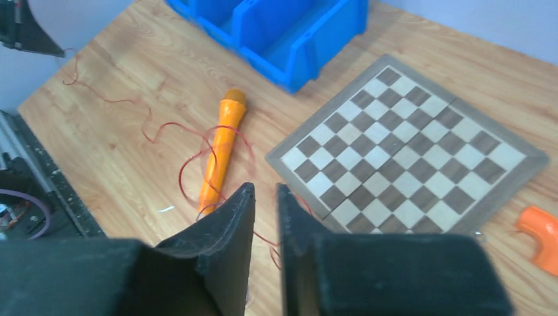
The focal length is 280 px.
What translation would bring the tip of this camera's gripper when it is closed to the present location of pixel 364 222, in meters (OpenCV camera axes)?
(0.132, 0.076, 0.254)

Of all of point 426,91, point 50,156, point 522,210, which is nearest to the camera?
point 522,210

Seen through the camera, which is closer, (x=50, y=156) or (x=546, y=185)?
(x=546, y=185)

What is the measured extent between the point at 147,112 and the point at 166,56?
0.505 feet

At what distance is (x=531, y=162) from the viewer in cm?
38.3

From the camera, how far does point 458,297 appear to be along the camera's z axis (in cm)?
2.9

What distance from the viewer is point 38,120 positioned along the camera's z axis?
69.0 cm

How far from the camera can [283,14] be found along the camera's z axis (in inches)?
22.59

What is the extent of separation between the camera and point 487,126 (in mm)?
414

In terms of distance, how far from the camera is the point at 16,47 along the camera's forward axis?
0.539 meters

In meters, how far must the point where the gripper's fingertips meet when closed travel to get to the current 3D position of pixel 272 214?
0.325

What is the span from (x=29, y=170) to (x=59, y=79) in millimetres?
258

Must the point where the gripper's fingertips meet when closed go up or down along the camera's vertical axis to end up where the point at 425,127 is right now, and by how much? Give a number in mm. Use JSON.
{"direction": "up", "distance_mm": 63}

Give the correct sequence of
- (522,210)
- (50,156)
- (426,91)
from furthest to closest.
1. (50,156)
2. (426,91)
3. (522,210)

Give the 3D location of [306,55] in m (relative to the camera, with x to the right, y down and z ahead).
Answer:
(0.052, -0.171, 0.478)

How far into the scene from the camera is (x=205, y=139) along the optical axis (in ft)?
1.811

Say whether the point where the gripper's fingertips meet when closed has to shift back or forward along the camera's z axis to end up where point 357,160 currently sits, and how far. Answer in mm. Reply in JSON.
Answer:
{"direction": "forward", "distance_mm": 290}

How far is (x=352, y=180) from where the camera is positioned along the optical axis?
1.408ft

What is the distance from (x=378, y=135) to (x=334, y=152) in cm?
7.3

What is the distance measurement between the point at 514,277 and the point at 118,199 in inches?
25.38

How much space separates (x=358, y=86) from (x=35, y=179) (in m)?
0.704

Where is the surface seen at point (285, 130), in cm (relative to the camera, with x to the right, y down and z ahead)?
(1.7, -4.7, 51.8)

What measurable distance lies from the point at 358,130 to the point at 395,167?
0.273 ft

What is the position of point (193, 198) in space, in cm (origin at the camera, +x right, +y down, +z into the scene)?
(-15.0, 7.6, 50.9)

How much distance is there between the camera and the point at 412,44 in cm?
52.5

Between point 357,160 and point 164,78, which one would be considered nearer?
point 357,160

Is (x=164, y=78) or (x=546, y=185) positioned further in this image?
(x=164, y=78)
